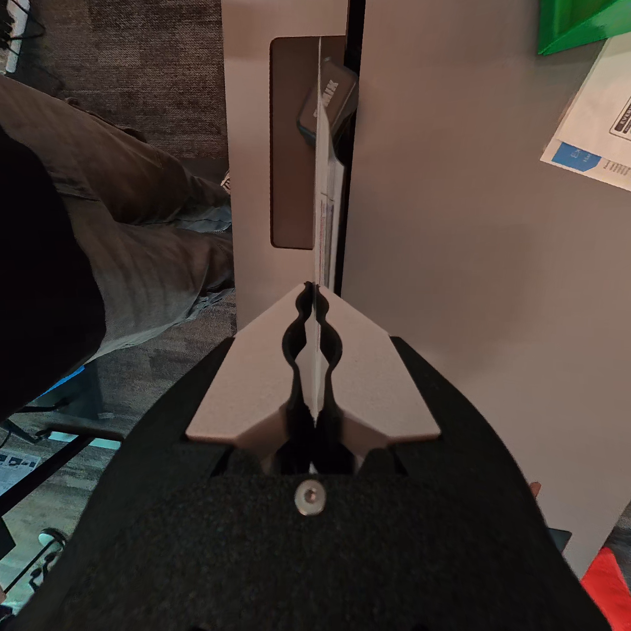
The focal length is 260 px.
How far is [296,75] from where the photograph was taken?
1.123ft

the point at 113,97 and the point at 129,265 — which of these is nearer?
the point at 129,265

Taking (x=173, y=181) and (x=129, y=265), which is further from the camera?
(x=173, y=181)

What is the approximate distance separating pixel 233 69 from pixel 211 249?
14.01 inches

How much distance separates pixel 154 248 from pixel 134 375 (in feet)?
4.641

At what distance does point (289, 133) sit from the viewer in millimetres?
364

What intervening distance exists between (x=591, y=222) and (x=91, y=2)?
1.749 meters

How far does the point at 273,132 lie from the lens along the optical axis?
366 millimetres

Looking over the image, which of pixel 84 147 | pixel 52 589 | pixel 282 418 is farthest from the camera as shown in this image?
pixel 84 147

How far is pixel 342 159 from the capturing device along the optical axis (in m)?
0.372

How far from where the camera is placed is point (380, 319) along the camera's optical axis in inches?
16.99

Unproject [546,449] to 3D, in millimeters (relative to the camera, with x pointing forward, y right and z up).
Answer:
(487, 424, -247)

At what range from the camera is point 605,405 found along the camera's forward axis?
1.435 ft

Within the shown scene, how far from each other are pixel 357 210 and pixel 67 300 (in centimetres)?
38.6

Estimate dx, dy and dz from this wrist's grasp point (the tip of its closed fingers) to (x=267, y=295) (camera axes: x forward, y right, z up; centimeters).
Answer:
(29.3, -8.0, 1.9)

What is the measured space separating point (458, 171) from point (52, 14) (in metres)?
1.714

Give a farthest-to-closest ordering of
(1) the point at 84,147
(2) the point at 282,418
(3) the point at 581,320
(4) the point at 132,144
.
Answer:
(4) the point at 132,144 → (1) the point at 84,147 → (3) the point at 581,320 → (2) the point at 282,418

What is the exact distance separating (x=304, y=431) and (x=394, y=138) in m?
0.410

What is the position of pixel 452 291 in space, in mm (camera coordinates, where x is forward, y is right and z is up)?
(403, 208, 37)

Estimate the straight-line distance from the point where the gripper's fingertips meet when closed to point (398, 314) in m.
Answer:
0.304

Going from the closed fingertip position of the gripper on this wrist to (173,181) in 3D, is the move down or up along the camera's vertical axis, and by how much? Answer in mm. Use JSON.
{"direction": "up", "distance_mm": 324}

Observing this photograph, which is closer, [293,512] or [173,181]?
[293,512]

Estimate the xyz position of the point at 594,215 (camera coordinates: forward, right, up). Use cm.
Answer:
(34.6, 36.4, 13.1)

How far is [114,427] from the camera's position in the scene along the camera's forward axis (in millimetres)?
1723

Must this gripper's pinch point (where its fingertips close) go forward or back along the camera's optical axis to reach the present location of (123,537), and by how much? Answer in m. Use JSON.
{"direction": "back", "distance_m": 0.108}

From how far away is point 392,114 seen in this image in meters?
0.342

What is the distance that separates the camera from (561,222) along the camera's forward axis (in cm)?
35.4
